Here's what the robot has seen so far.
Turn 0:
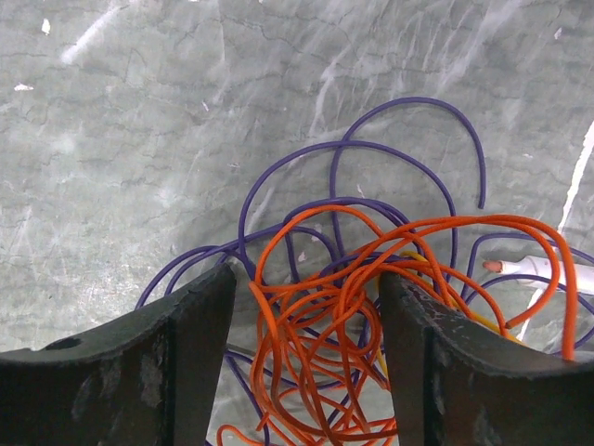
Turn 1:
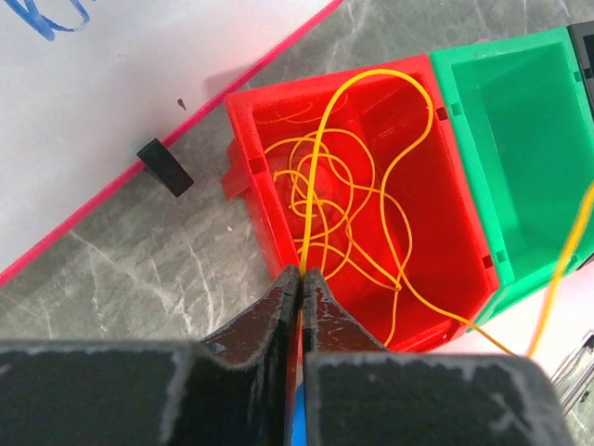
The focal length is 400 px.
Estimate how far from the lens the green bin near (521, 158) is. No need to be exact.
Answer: 0.31m
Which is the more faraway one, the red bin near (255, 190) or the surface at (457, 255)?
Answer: The surface at (457, 255)
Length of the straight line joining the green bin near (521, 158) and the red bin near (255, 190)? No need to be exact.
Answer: 0.24m
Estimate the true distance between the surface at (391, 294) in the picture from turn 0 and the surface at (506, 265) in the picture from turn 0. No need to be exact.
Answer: 0.07m
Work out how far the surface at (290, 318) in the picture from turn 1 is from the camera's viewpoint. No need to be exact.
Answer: 0.09m
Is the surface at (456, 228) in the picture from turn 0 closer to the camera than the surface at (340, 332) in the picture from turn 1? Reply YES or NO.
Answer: NO
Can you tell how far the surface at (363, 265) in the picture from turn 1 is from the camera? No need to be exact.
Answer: 0.28m
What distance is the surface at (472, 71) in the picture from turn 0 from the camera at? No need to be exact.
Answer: 0.14m
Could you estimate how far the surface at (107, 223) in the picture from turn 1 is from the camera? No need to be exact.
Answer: 0.24m
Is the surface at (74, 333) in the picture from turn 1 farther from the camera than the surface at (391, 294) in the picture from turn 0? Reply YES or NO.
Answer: YES
